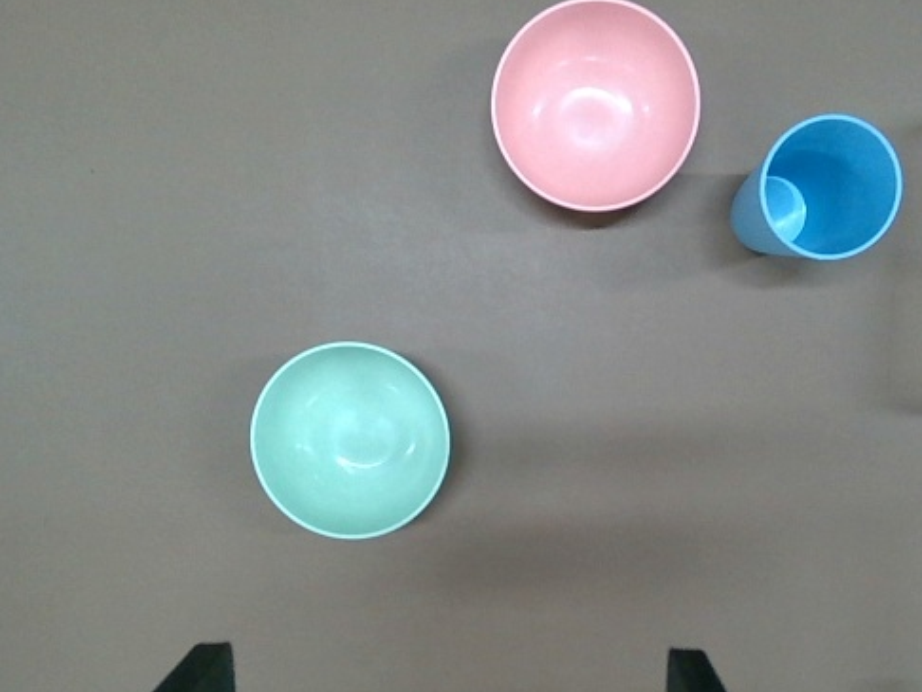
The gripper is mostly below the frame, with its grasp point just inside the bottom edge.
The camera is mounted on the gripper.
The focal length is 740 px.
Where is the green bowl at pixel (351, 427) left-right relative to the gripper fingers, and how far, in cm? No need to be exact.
From here, 10 centimetres left.
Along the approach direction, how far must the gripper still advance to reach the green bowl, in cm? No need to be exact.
About 38 centimetres.
